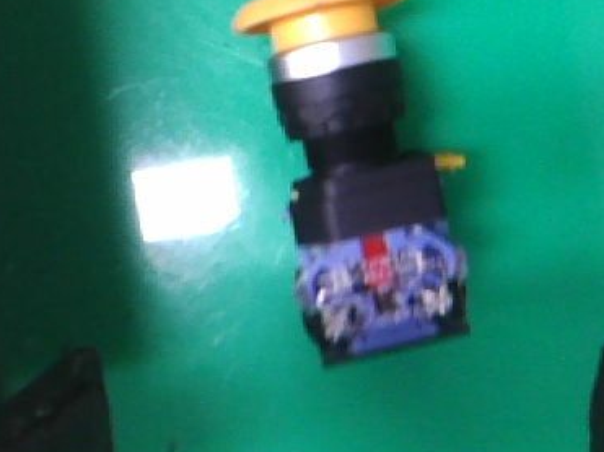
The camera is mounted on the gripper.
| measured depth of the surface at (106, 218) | 20 centimeters |
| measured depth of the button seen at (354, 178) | 17 centimeters |
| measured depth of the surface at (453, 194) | 20 centimeters |
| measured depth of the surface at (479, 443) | 20 centimeters |
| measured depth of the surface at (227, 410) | 21 centimeters |
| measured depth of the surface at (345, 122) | 17 centimeters |
